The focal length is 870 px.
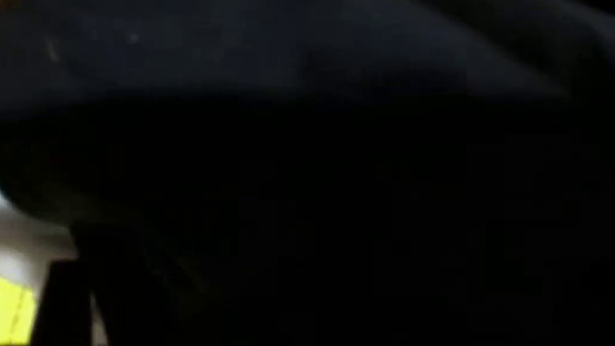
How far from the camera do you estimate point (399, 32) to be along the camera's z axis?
14.9 centimetres

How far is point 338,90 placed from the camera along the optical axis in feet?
0.501

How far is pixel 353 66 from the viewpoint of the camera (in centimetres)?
15.1

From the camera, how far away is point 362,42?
150 millimetres

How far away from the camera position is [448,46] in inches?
5.91
